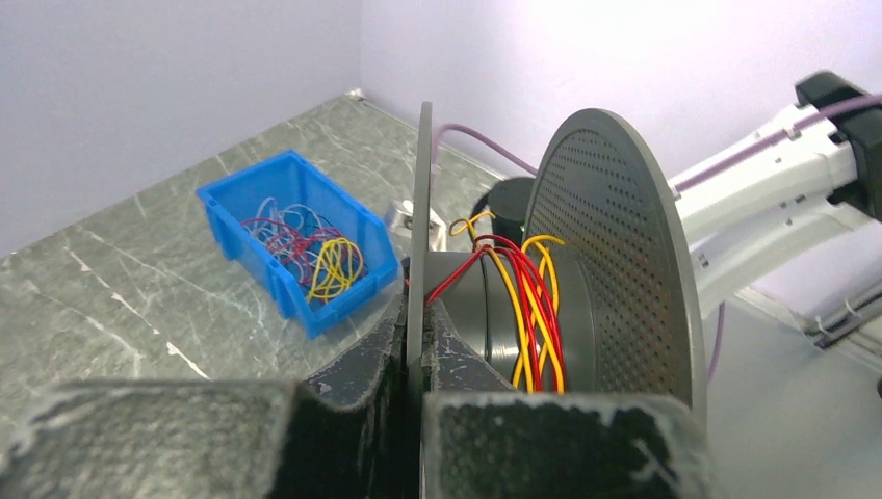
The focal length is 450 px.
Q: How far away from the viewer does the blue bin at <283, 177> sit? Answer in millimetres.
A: 675 mm
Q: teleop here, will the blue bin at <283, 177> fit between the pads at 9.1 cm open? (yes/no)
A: no
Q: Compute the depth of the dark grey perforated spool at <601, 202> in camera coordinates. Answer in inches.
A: 6.1 in
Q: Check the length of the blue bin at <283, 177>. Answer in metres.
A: 0.253 m
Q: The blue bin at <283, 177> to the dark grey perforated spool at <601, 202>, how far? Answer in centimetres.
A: 60.3 cm
